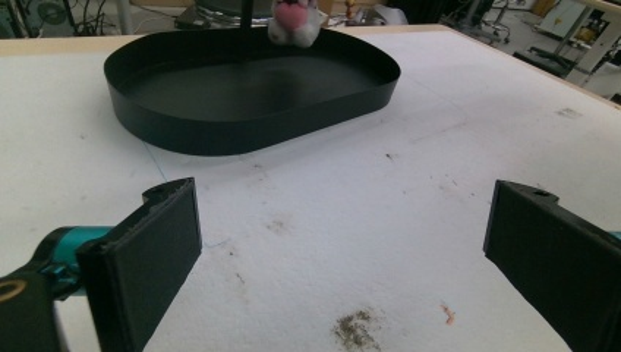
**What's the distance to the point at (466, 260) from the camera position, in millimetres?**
211 millimetres.

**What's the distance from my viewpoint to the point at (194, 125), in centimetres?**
21.4 centimetres.

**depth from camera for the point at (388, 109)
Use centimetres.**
36.9 centimetres.

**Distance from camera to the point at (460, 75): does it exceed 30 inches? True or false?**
False.

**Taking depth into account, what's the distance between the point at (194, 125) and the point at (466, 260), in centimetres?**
20.3 centimetres.

